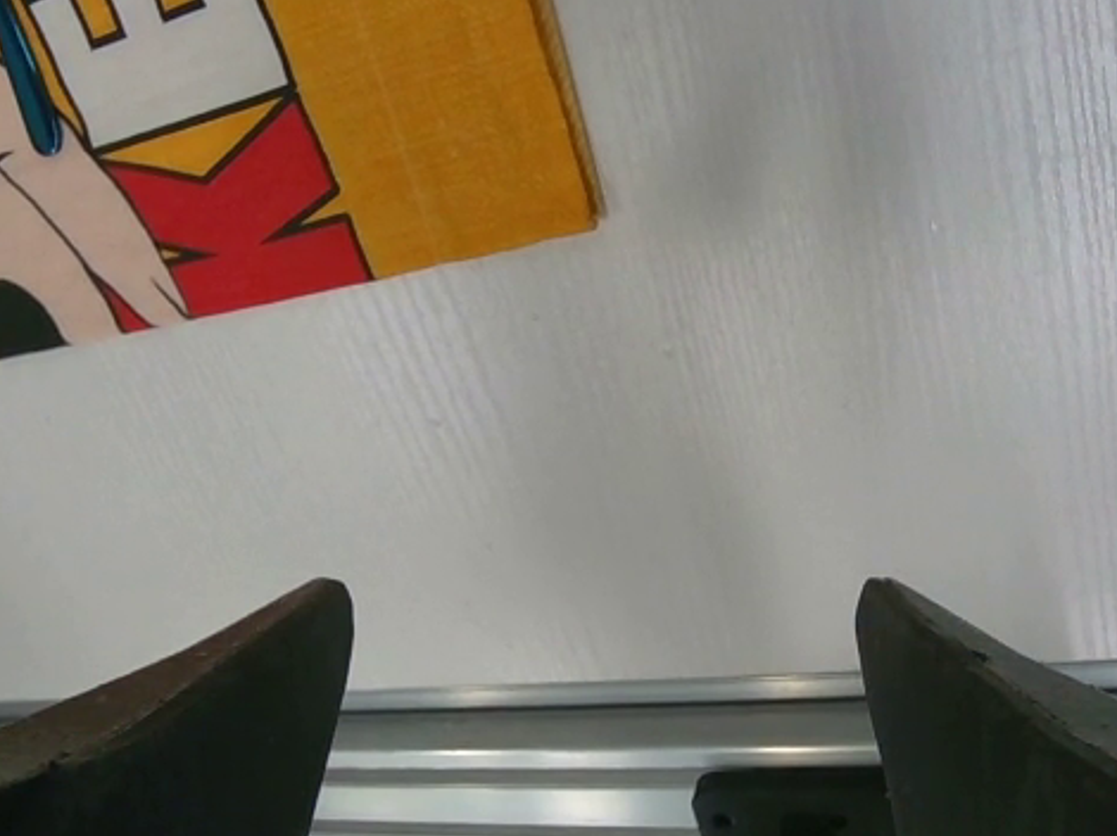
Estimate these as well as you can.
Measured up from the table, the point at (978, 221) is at 0.00 m.
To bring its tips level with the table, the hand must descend 0.11 m.
